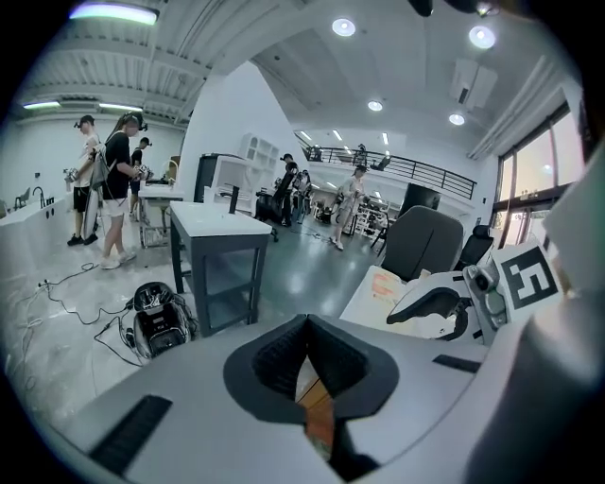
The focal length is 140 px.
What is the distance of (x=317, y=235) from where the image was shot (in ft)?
10.466

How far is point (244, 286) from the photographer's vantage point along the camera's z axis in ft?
2.515

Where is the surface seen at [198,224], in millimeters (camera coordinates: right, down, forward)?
(-434, -76, 493)

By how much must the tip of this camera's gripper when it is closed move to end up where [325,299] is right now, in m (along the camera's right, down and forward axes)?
(0.160, 0.421, 1.046)

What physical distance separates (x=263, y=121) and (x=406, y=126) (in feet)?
18.468

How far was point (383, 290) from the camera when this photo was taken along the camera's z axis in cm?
27.5

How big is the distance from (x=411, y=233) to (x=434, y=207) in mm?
1070

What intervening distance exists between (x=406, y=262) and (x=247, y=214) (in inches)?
56.96

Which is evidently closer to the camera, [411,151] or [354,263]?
[354,263]

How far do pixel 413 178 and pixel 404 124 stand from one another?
238.3 centimetres

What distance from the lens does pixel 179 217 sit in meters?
0.550

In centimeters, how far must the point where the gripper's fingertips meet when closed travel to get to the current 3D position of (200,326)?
80.5

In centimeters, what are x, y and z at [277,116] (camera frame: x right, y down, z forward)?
(-75.6, -338.8, 303.2)

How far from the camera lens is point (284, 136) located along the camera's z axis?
349.8 cm

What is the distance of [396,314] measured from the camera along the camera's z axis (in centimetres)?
15.0

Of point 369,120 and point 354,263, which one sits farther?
point 369,120

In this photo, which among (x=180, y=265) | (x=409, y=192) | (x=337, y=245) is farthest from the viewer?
(x=337, y=245)

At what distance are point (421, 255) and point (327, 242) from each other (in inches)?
88.71

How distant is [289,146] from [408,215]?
14.261 ft

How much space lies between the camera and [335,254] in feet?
7.541

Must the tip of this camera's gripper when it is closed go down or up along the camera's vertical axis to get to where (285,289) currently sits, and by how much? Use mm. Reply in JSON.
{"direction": "down", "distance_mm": 331}

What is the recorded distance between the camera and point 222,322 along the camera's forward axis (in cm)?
71.5

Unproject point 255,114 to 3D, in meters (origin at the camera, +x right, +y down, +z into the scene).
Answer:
(-1.151, -2.964, 2.521)

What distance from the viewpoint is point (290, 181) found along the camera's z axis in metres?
1.909

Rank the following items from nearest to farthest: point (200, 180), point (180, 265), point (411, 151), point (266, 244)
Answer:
1. point (266, 244)
2. point (180, 265)
3. point (200, 180)
4. point (411, 151)

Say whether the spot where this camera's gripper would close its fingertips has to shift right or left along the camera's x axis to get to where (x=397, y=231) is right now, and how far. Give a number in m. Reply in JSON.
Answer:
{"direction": "right", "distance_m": 0.532}
